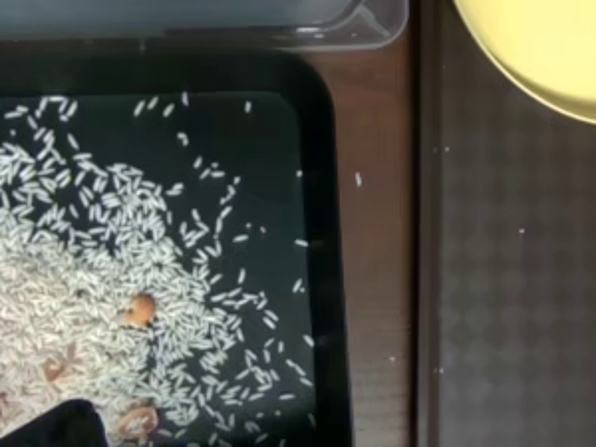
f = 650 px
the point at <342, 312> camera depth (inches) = 12
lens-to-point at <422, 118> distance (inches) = 12
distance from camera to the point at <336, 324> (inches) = 12
